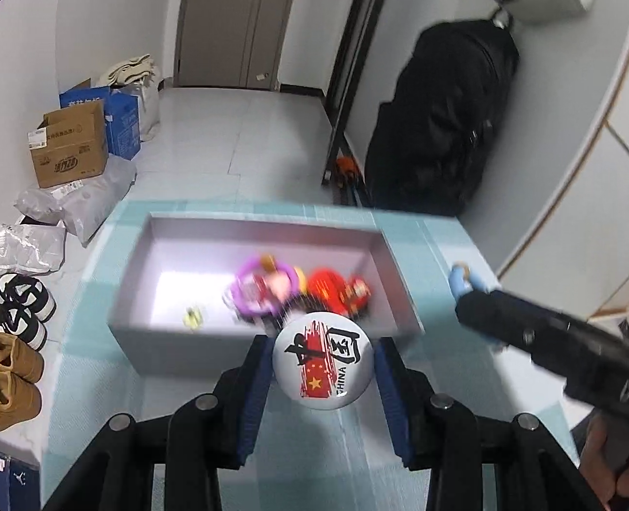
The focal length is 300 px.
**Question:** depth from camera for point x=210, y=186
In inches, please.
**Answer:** about 41.8 inches

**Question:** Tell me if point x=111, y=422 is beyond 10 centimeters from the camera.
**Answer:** no

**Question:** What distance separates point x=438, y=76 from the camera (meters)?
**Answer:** about 0.412 meters

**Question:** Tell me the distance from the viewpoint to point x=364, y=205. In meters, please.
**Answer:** about 1.055 meters

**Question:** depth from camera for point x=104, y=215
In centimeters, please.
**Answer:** about 80.1 centimeters

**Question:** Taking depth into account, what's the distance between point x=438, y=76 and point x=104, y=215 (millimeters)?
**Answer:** about 991 millimeters

